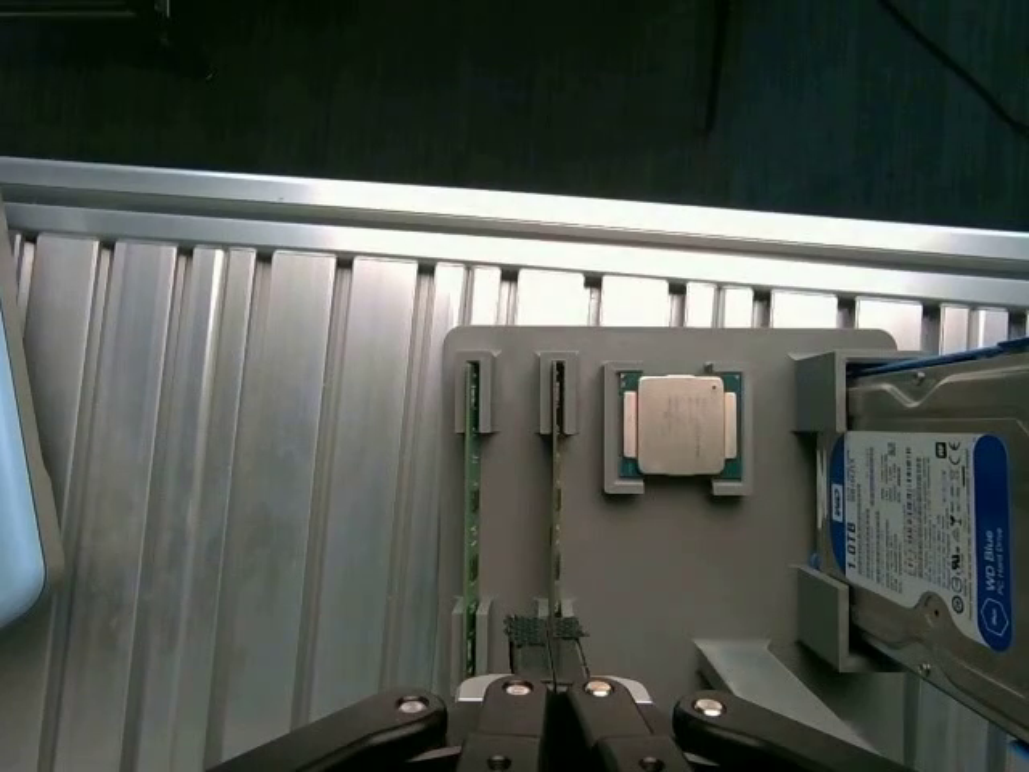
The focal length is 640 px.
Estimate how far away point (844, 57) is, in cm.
120.1
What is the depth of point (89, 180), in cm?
30.5
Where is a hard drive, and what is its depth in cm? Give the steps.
Position in the image: (923, 491)
Edge pixels: (923, 361), (923, 676)
Size in pixels = 676 - 361 = 315 px
Actual size: about 10.2 cm
Depth = focal length * actual size / size in pixels = 640 * 10.2 / 315 = 20.7 cm
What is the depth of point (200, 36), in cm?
121.0
